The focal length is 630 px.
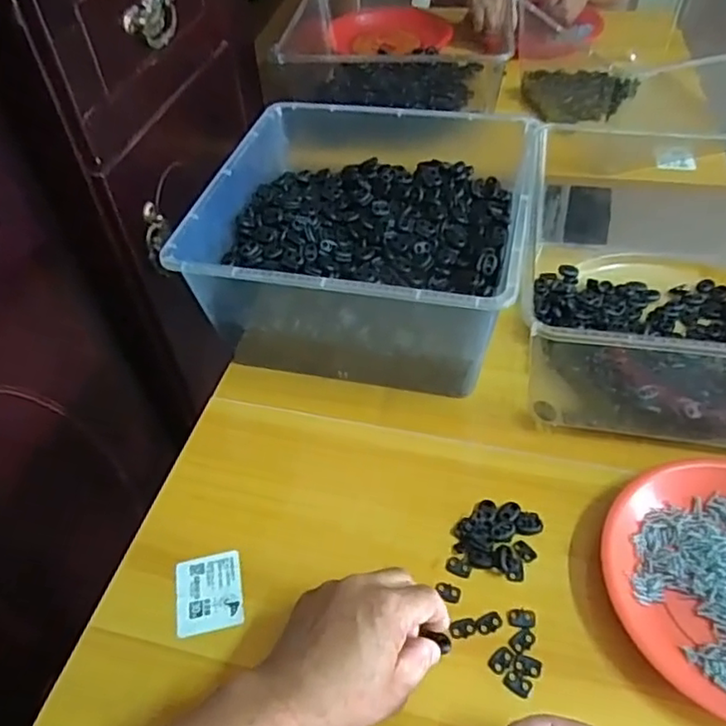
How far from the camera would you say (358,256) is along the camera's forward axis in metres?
0.635

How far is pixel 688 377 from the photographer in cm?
55.0

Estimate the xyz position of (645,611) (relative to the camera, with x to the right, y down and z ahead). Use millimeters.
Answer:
(197, 173, 441)

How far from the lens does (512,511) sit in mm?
508

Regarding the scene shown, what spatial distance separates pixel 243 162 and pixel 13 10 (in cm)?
23.7

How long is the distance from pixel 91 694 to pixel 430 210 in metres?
0.513

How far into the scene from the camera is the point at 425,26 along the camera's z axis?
45.41 inches

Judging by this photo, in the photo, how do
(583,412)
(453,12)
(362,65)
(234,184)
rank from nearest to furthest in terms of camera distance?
1. (583,412)
2. (234,184)
3. (362,65)
4. (453,12)

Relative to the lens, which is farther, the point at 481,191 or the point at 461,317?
the point at 481,191

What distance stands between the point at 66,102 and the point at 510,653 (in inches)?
21.81

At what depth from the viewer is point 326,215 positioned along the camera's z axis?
2.211 ft

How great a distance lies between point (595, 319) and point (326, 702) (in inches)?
17.49

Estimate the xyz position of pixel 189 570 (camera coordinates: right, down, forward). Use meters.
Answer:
(-0.135, 0.162, 0.492)

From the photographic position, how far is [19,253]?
54.3cm

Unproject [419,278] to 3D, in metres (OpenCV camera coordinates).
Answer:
(0.055, -0.082, 0.606)

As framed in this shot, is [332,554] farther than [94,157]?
No

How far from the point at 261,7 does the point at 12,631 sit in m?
1.330

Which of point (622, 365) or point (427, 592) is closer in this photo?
point (427, 592)

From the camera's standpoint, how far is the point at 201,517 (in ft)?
1.737

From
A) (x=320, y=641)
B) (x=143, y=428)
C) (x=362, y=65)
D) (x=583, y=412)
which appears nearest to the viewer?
(x=320, y=641)

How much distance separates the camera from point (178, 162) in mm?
699

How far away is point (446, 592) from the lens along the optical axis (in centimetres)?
46.8

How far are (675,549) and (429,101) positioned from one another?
74.3cm
